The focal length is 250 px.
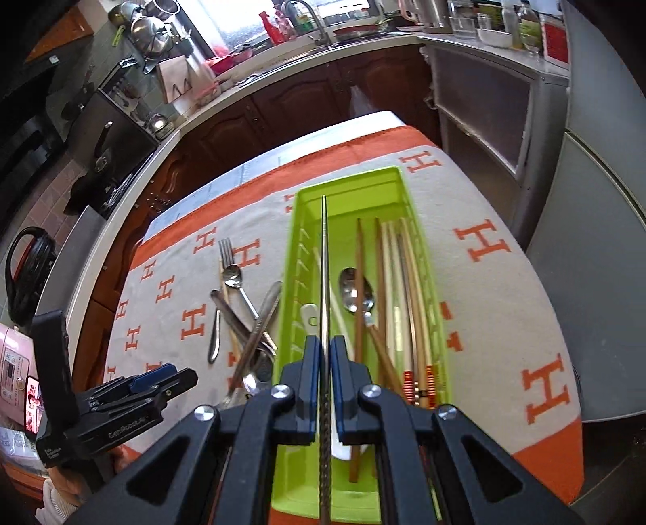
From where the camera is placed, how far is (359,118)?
425 millimetres

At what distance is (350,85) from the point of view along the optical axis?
0.760 m

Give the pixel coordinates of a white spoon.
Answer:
(311,313)

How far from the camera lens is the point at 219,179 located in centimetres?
49.4

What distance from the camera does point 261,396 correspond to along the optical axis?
0.077m

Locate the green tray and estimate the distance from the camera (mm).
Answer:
(385, 195), 256 mm

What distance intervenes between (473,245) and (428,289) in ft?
0.279

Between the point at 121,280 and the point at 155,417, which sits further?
the point at 121,280

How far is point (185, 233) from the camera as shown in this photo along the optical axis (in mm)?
415

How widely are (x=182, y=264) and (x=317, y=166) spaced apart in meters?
0.275

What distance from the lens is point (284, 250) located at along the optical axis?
0.949 ft

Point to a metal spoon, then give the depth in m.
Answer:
(351, 290), 0.214 m

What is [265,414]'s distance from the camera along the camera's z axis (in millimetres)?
67

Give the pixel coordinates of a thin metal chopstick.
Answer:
[324, 258]

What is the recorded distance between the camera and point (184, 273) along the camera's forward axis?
0.347 meters

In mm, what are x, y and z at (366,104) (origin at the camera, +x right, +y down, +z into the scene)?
(174, -705, 813)

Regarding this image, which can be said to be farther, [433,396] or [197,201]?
[197,201]

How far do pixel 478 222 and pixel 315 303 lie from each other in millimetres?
188

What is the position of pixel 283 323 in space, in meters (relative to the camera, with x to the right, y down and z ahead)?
(-0.031, 0.034, 0.184)

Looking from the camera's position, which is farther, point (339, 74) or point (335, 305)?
point (339, 74)

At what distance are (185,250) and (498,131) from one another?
0.827 metres
